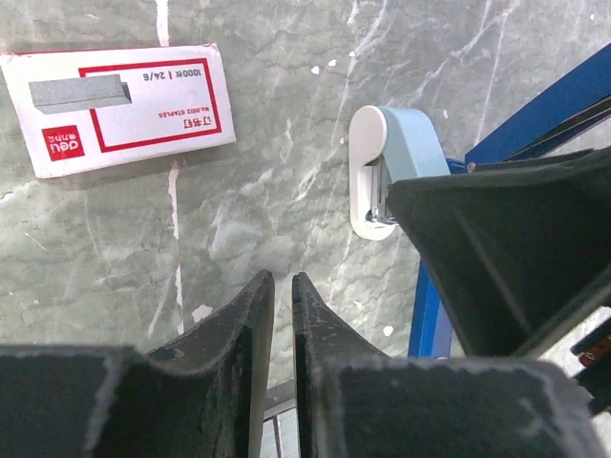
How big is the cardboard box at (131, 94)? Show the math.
True span ≈ 6.8 cm
Opposite edges: (18, 117), (224, 77)
Apparent span = √((224 - 18)² + (117 - 77)²) = 210 px
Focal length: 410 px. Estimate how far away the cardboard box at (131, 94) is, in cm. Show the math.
Depth = focal length · true span / apparent span = 410 · 6.8 / 210 = 13.3 cm
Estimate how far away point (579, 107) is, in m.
0.181
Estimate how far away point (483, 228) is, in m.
0.125
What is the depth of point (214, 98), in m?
0.152
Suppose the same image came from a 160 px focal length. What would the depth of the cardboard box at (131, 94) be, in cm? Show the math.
Depth = focal length · true span / apparent span = 160 · 6.8 / 210 = 5.2 cm
